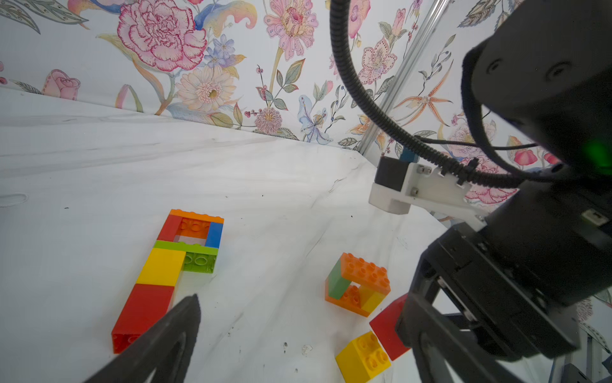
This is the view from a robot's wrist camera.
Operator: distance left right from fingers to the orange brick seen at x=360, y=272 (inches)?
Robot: Just about 2.7 inches to the right.
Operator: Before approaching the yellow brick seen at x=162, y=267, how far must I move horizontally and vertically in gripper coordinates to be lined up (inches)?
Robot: Move the gripper 5.3 inches to the left and 2.7 inches down.
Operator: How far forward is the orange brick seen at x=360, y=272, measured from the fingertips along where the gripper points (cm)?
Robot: Something like 12.7 centimeters.
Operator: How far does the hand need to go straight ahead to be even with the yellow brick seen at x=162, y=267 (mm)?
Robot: That'd be 88 millimeters.
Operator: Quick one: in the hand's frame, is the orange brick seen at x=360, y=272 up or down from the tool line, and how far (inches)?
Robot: The gripper's vertical error to the orange brick seen at x=360, y=272, expressed in its own frame, is 4.6 inches down.
